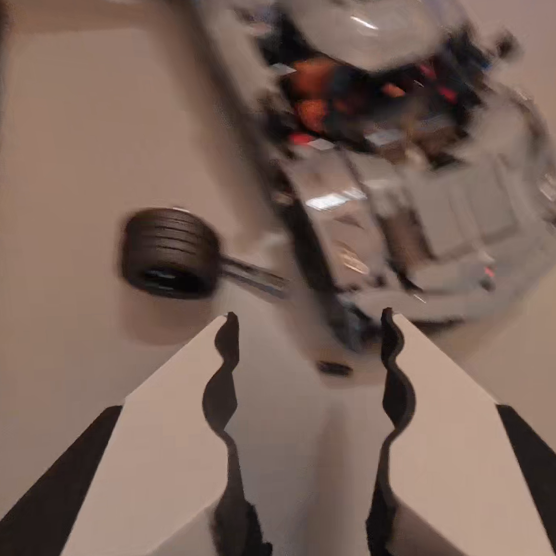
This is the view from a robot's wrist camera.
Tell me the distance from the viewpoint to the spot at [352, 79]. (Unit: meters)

0.191 meters

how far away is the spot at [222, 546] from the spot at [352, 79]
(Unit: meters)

0.183 meters

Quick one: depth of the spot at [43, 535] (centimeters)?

6.1 centimeters

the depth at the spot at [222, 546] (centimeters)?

6.6 centimeters

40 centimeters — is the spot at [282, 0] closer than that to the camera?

Yes

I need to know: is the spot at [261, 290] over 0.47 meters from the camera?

No

